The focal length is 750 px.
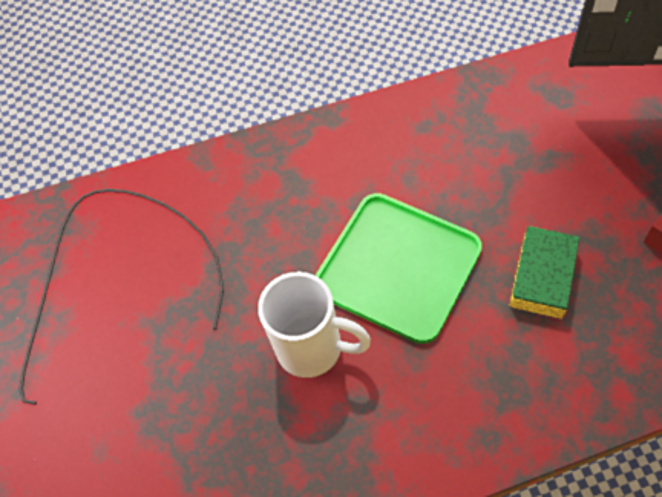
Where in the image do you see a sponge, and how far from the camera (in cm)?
[544, 272], 80.1 cm

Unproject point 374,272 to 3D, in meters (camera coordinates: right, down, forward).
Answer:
(0.051, 0.027, 0.850)

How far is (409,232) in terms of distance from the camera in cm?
87.0

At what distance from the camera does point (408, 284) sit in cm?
83.8

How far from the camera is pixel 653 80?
3.116 ft

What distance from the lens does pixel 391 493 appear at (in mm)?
735

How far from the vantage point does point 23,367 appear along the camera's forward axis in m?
0.83

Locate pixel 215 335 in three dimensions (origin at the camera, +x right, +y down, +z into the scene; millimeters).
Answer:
(-125, 95, 835)

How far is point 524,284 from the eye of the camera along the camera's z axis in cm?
79.6

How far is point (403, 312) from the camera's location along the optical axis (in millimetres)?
823

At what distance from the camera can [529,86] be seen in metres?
0.96

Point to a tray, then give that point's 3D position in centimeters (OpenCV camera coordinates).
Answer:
(400, 267), at (8.0, 2.2, 85.0)
